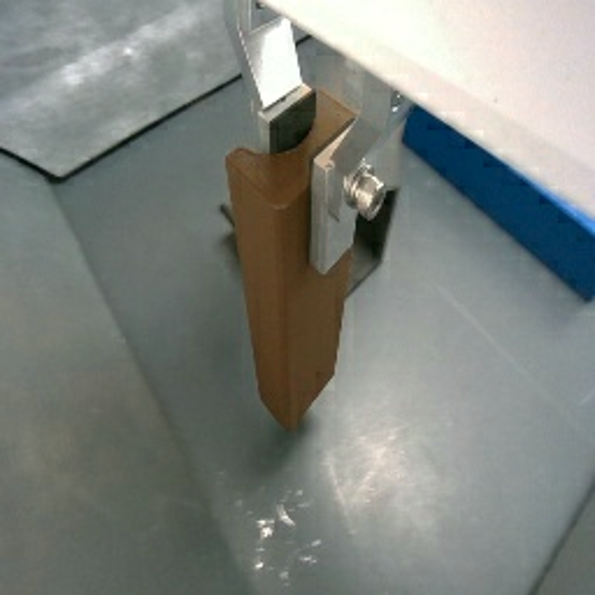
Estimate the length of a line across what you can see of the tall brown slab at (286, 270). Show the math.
Physical span ≈ 14.4 cm
Opposite edges: (284, 426), (289, 152)
Span in pixels = √((289 − 284)² + (426 − 152)²) = 274 px
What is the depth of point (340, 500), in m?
0.265
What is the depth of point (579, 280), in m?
0.331
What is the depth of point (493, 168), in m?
0.353
